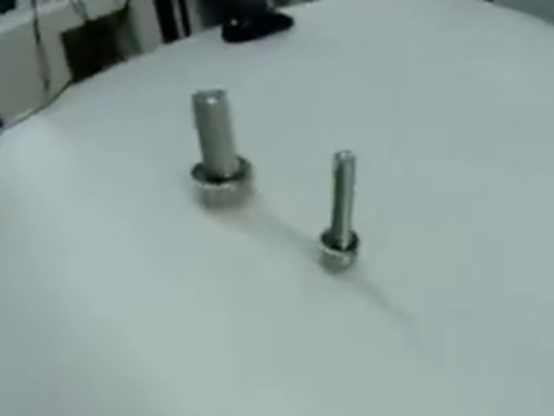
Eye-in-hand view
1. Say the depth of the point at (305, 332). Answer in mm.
Estimated at 172 millimetres.
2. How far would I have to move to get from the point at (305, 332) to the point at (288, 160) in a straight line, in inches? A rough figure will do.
My estimate is 5 inches.
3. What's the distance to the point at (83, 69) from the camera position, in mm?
1876 millimetres from the camera.
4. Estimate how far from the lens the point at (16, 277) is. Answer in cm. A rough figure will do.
21 centimetres.
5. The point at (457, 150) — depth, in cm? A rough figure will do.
28 centimetres from the camera.
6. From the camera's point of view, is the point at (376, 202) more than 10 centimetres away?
Yes.
